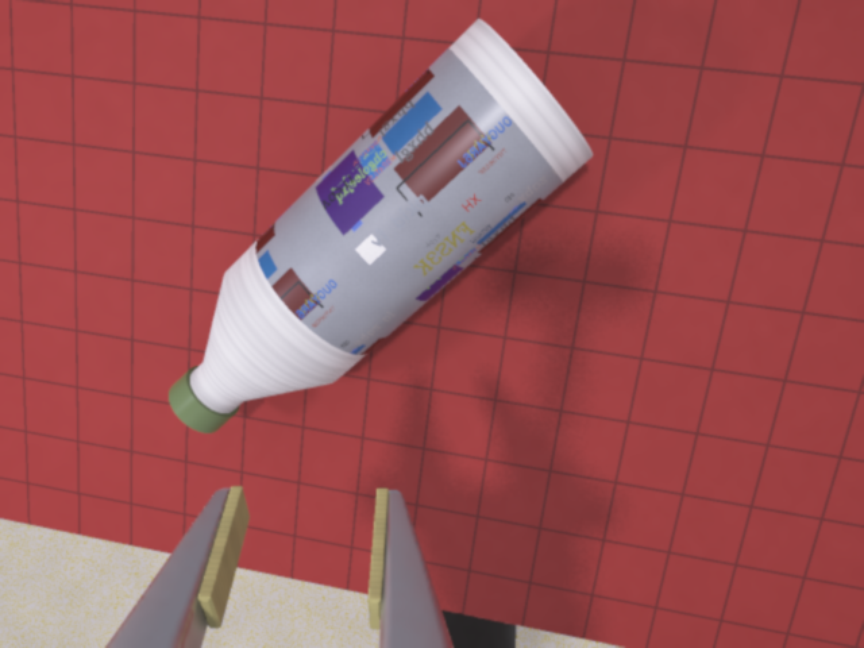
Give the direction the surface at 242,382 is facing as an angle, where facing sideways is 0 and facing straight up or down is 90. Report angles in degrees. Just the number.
56
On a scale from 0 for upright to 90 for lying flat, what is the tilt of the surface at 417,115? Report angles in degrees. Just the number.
54
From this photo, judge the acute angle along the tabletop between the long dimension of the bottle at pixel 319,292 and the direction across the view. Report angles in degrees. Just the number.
42
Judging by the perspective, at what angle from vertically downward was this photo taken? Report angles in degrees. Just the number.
16
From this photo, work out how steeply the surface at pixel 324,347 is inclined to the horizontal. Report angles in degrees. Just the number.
37
